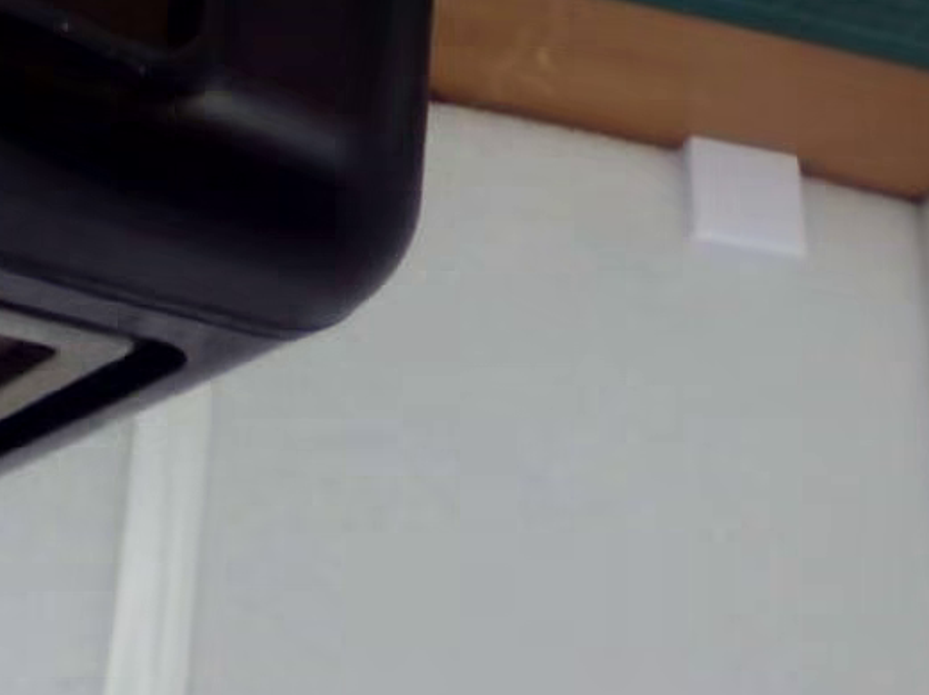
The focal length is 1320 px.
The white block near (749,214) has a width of 7.2cm.
